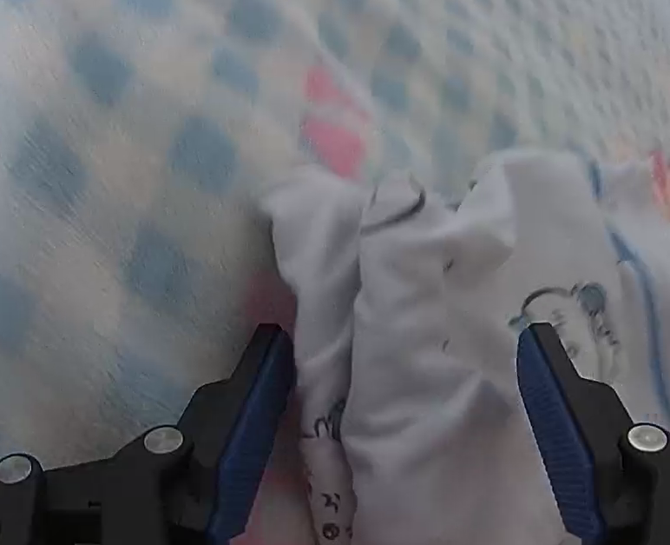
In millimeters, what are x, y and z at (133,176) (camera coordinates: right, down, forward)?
(-39, -17, 97)

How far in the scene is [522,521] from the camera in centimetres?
11.8

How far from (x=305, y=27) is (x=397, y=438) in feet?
0.389

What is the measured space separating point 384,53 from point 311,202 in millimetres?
84

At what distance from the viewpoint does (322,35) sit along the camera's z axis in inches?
6.13

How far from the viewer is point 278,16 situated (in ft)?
0.471

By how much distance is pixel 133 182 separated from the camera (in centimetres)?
9.7

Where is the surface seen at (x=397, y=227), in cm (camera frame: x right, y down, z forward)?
(1.4, -1.0, 12.1)

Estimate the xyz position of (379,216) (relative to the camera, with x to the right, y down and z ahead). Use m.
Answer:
(0.010, -0.013, 0.122)

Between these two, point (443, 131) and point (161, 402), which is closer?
point (161, 402)

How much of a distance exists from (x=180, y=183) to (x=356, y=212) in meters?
0.042

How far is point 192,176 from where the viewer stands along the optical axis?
0.349 feet

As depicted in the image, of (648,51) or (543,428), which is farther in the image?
(648,51)

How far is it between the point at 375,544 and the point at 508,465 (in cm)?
3.5

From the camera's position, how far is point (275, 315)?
116 mm

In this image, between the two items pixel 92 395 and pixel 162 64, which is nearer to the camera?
pixel 92 395

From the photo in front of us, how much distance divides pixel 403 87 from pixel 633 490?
0.489 feet

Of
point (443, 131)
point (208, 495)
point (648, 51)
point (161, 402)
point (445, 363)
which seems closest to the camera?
point (208, 495)

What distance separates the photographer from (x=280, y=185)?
0.400 feet

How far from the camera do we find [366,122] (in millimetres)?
156

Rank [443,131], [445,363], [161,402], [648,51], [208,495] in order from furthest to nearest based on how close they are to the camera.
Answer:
[648,51] → [443,131] → [445,363] → [161,402] → [208,495]

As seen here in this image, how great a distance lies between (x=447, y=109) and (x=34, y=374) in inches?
6.48

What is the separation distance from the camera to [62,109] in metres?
0.091
